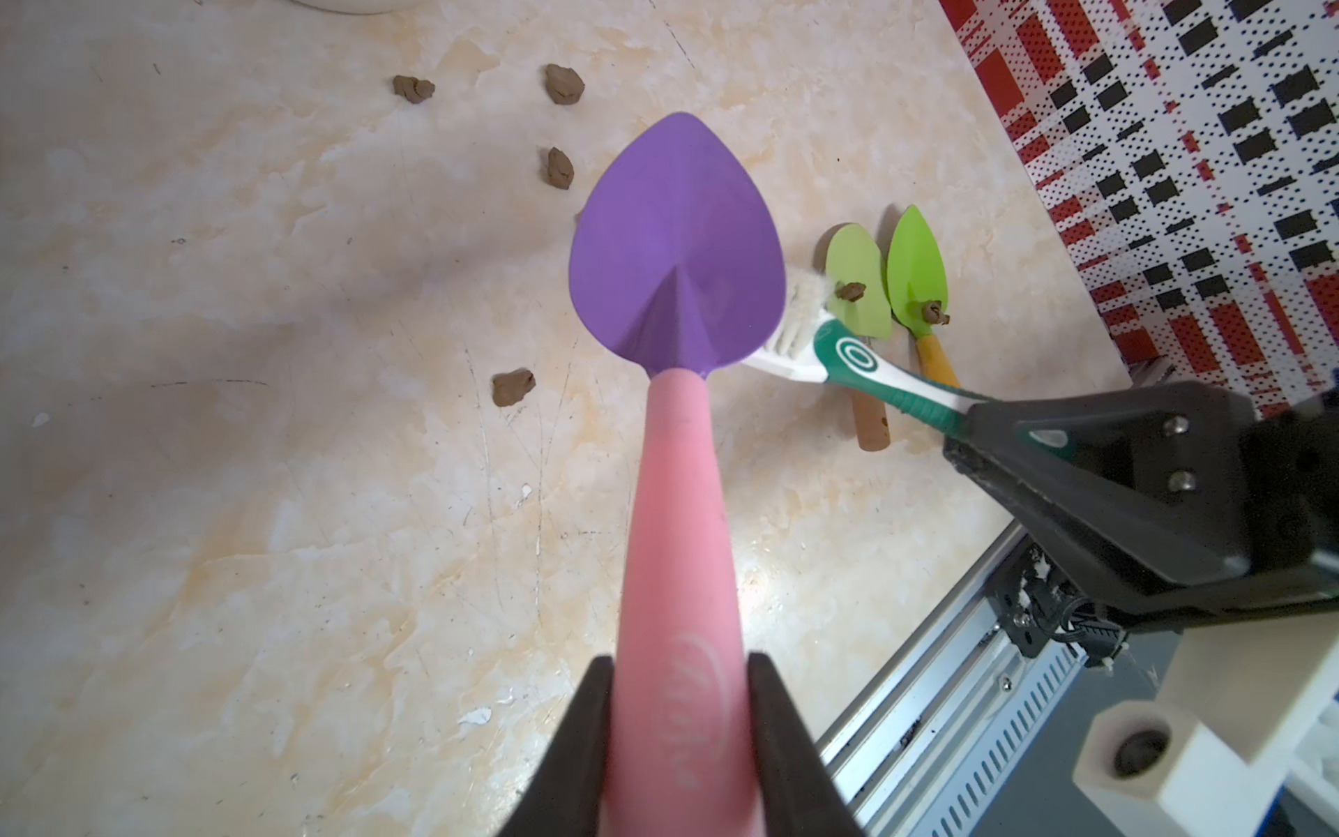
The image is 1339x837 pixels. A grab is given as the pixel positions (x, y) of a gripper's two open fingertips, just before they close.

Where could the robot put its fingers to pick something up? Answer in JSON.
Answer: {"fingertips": [[413, 72], [416, 116]]}

